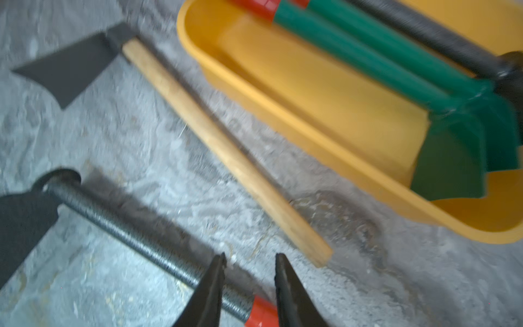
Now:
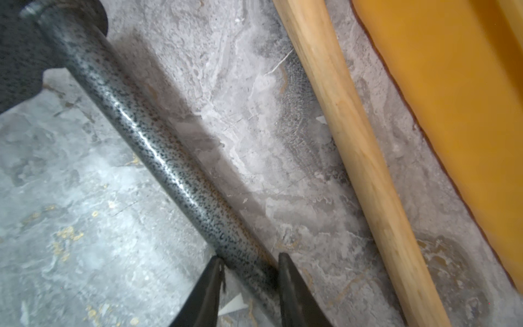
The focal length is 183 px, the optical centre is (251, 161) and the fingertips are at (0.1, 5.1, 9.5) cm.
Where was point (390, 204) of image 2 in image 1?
[254, 182]
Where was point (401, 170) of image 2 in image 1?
[275, 159]
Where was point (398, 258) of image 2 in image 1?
[272, 212]
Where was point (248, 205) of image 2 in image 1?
[181, 213]
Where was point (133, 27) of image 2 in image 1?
[105, 147]
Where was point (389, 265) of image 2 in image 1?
[274, 220]
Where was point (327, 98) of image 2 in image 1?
[203, 140]
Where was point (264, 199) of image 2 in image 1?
[190, 207]
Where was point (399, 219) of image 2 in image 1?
[263, 189]
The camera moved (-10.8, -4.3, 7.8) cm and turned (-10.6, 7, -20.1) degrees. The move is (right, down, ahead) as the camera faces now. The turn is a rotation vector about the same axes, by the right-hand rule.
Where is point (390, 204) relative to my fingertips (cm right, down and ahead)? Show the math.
Match in image 1: (254, 182)
Lens distortion: small
Without the rotation = (254, 182) rotated by (10.6, -7, 20.1) degrees = (230, 145)
Disparity in x = 230 − 390 = -160 px
Pixels from centre = 230 − 251 = -21 px
Depth = (focal length × move right − pixels from centre × move ahead) ÷ disparity = (183 × (-10.8) − (-21) × 7.8) ÷ (-160) = (-1976.4 − (-163.8)) ÷ (-160) = -1812.6 ÷ (-160) = 11.3 cm
Right of the camera ≈ 8.7 cm
Down from the camera ≈ 2.5 cm
From the fingertips = (right, down, depth) − fingertips = (8.7, 2.5, 11.3) − (0.1, 5.1, 9.5) = (8.6, -2.6, 1.8) cm
Between the fingers? no
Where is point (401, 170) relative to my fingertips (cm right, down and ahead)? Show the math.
Match in image 1: (275, 159)
Lens distortion: small
Without the rotation = (275, 159) rotated by (10.6, -7, 20.1) degrees = (258, 130)
Disparity in x = 258 − 401 = -143 px
Pixels from centre = 258 − 251 = 7 px
Depth = (focal length × move right − pixels from centre × move ahead) ÷ disparity = (183 × (-10.8) − 7 × 7.8) ÷ (-143) = (-1976.4 − 54.6) ÷ (-143) = -2031 ÷ (-143) = 14.2 cm
Right of the camera = (x − centre x) × depth ÷ focal length = (401 − 251) × 14.2 ÷ 183 = 11.6 cm
Down from the camera = (y − centre y) × depth ÷ focal length = (170 − 161) × 14.2 ÷ 183 = 0.7 cm
From the fingertips = (right, down, depth) − fingertips = (11.6, 0.7, 14.2) − (0.1, 5.1, 9.5) = (11.5, -4.4, 4.7) cm
Between the fingers? no
